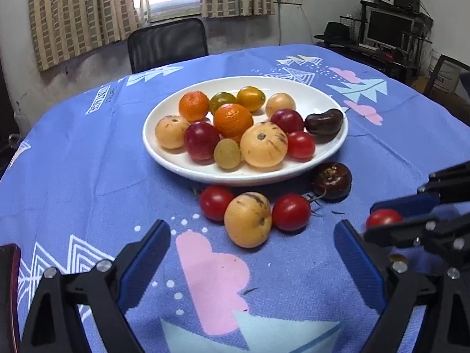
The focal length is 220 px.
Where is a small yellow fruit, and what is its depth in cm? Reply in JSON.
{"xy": [248, 213], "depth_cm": 14.7}
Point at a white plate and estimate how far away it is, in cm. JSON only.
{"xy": [311, 101], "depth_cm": 31.3}
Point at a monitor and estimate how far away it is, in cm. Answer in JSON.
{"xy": [385, 29], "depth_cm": 123.1}
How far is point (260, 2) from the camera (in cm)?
107.7
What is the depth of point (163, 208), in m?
0.189
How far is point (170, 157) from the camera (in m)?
0.227
